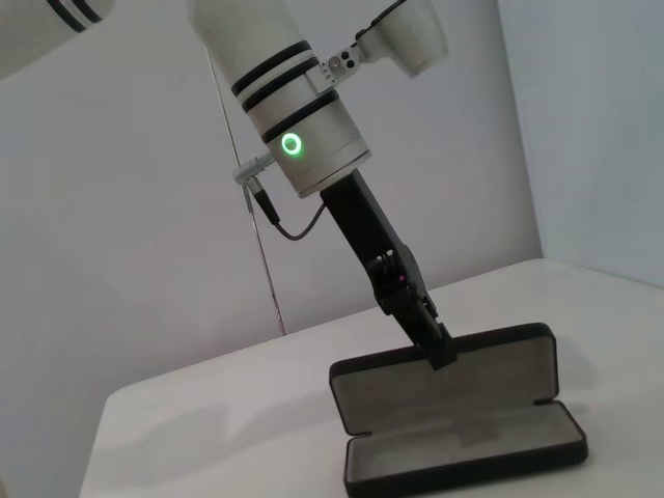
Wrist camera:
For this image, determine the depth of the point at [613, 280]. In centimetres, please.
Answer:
78.5 cm
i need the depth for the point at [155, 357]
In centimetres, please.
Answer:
84.0 cm
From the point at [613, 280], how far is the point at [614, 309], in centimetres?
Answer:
10.2 cm
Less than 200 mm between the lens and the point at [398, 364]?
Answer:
no
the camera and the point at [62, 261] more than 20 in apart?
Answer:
yes
